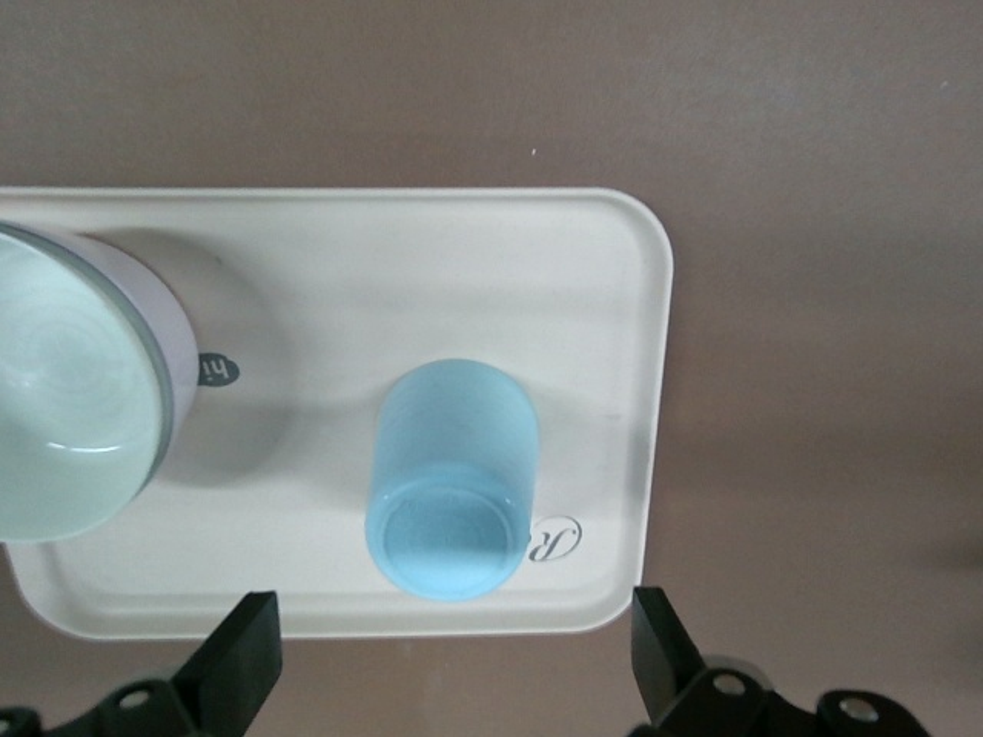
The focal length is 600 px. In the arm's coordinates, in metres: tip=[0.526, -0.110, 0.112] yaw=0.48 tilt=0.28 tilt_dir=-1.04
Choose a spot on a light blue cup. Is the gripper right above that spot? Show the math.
Light blue cup: pixel (455, 461)
Going straight down, the gripper lands at: (463, 524)
Gap right in the picture ≈ -0.003 m
Gap up in the picture ≈ 0.018 m
Picture right, in the arm's axes = (cos(yaw), sin(yaw)) = (cos(0.48), sin(0.48)) = (0.887, 0.462)
Picture up, in the arm's axes = (-sin(yaw), cos(yaw)) = (-0.462, 0.887)
Move = gap right × picture right + gap up × picture up = -0.003 × (0.887, 0.462) + 0.018 × (-0.462, 0.887) = (-0.011, 0.015) m
New position = tip + move = (0.526, -0.110) + (-0.011, 0.015) = (0.515, -0.095) m
Distance to move = √((-0.011)² + 0.015²) = 0.019 m
Lined up (within 0.02 m)? 0.019 < 0.02, so yes
